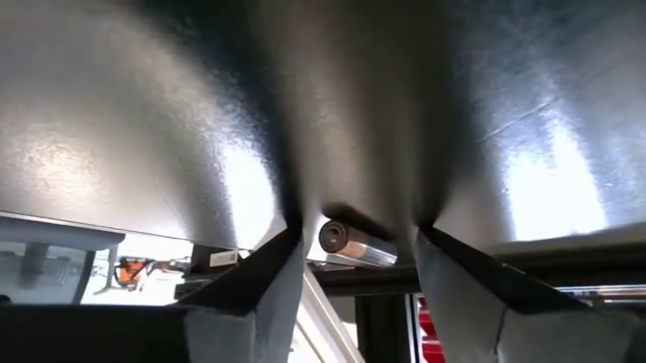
**Question:** How much is the distance from the spot at 393,228 to the spot at 479,273 in mm?
**Answer:** 52 mm

**Question:** What's the range from the camera to the spot at 459,109 in mm?
**Answer:** 51 mm

**Question:** What depth does the camera see the spot at 439,266 at in mm?
**Answer:** 84 mm

**Question:** From where this photo was taken, how far away is the spot at 393,228 in mm?
**Answer:** 121 mm

